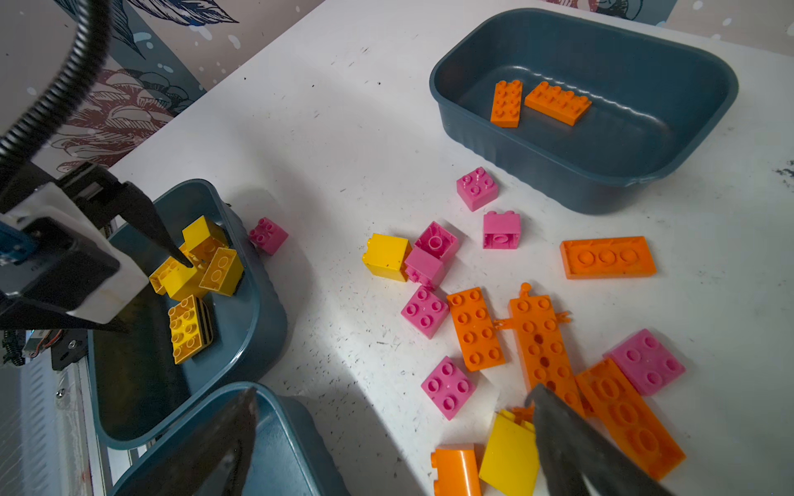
The yellow brick at (509,455): left or right of the hand?
Answer: Right
Q: how far are the fingertips from the orange brick at (457,468) in centimeters?
Answer: 14.3 cm
Depth estimate for the yellow brick at (509,455), please. Answer in centimeters.
Answer: 18.4 cm
Relative to the claw's center line in the wrist camera, how far up or down is the yellow brick at (509,455) in centimeters?
Answer: Down: 11.3 cm
